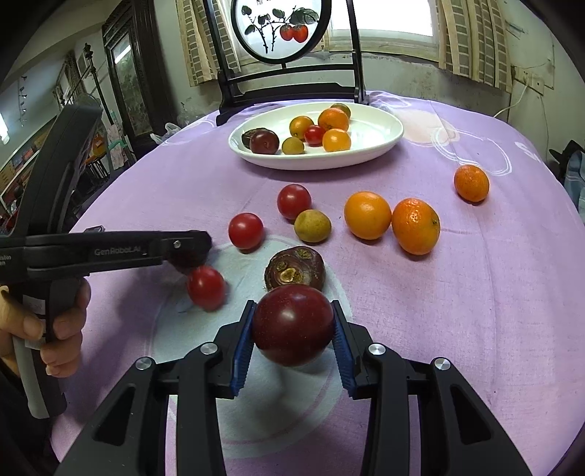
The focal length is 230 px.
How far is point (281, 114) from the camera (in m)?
0.37
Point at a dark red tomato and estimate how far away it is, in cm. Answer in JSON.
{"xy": [293, 323], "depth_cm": 9.0}
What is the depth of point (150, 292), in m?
0.18
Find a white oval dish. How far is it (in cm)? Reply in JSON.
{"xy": [374, 131], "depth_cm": 29.8}
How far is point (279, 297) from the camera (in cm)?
9.6
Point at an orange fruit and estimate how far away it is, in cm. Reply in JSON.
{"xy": [368, 214], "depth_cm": 15.9}
